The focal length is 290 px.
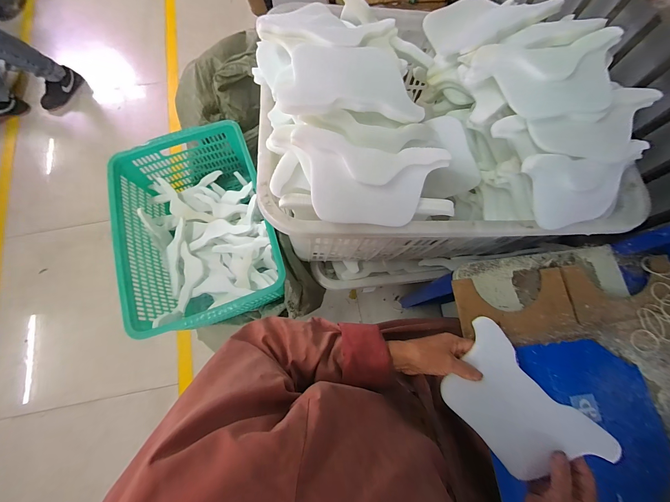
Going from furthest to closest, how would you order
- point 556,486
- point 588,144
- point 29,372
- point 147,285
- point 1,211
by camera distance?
point 1,211
point 29,372
point 147,285
point 588,144
point 556,486

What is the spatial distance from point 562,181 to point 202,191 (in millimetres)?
986

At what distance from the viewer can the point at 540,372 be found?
55.8 cm

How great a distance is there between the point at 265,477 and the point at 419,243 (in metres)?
0.573

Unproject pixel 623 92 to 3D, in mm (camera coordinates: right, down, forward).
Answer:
(488, -268, 484)

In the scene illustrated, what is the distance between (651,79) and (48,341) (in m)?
2.147

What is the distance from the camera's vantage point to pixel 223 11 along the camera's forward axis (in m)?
1.640

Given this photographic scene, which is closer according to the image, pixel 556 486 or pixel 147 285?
pixel 556 486

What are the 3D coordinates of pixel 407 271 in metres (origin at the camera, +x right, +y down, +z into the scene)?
(0.235, 0.067, 0.931)

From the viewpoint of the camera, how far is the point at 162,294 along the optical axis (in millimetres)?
833

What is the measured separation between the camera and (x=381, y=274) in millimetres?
962

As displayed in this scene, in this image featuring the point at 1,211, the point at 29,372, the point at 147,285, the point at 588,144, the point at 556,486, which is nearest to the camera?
the point at 556,486

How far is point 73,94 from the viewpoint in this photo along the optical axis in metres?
1.456

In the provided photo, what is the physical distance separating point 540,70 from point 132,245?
100.5 cm

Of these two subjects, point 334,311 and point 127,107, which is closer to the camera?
point 334,311

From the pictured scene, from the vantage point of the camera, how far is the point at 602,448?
1.313 ft

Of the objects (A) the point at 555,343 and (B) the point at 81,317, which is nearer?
(A) the point at 555,343

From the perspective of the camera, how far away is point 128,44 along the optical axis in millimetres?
1624

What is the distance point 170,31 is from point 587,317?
2.183 m

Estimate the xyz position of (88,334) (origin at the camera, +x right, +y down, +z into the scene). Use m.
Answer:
(-1.077, 0.366, 1.252)

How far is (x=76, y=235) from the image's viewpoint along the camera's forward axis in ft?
4.186

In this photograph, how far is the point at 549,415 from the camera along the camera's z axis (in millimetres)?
419

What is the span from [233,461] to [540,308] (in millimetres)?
633
